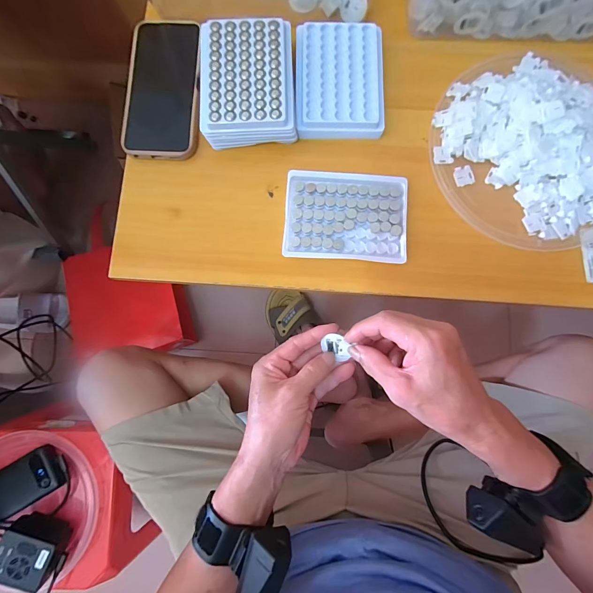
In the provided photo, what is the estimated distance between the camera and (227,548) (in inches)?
10.76

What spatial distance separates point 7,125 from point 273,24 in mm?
698

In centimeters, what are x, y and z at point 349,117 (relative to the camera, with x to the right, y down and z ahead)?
(5.6, -18.9, 33.9)

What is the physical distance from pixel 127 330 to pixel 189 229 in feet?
1.570

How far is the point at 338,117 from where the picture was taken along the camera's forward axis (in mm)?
339

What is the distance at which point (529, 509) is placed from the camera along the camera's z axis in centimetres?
26.8

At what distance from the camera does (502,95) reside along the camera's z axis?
1.103 feet

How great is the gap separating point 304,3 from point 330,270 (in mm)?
307

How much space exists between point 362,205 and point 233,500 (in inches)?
12.12

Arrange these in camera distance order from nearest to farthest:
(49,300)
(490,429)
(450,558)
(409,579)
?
(490,429)
(409,579)
(450,558)
(49,300)

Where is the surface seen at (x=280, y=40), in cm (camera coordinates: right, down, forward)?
(-1.6, -26.2, 32.8)

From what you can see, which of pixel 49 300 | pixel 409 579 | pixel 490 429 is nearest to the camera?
pixel 490 429

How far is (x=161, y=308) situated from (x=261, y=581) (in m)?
0.585

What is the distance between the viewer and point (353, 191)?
1.133ft

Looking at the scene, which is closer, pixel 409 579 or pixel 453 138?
pixel 409 579

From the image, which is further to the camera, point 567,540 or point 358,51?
point 358,51

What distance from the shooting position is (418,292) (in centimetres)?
33.9

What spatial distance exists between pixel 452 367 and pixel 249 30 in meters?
0.377

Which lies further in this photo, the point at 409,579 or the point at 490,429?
the point at 409,579

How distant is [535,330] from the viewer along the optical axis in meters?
0.785

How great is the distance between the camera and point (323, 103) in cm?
33.8

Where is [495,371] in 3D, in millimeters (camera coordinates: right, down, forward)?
(321, 122, 519)

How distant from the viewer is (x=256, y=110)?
0.322 meters
